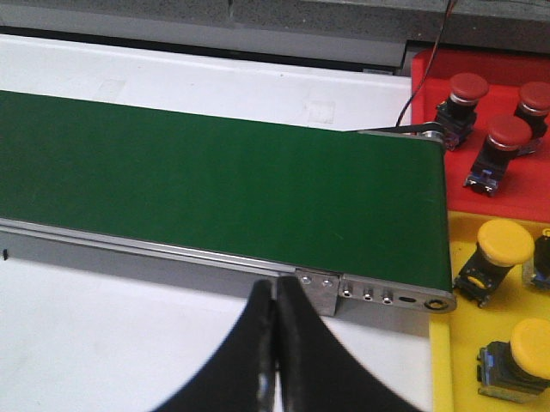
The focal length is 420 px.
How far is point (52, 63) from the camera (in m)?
0.602
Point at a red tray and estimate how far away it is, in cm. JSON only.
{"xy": [522, 197], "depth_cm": 42.6}
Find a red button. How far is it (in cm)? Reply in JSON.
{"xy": [468, 86], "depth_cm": 41.9}
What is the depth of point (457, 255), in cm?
39.0
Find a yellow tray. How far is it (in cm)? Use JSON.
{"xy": [459, 332], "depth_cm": 34.5}
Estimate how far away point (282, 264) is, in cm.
31.3
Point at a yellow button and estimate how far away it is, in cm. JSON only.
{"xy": [529, 341], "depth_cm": 26.3}
